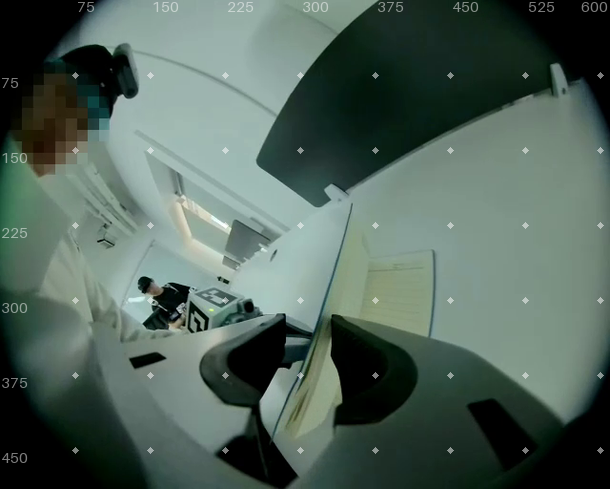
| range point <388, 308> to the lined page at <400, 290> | 3 cm. |
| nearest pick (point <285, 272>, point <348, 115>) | Point <348, 115>. |
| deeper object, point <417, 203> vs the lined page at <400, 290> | Point <417, 203>. |
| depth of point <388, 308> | 17 cm. |
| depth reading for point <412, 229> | 19 cm. |
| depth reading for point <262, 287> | 61 cm. |
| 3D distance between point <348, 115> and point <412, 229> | 23 cm. |
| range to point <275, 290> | 48 cm. |
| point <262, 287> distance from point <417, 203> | 62 cm. |
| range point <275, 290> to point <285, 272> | 7 cm. |
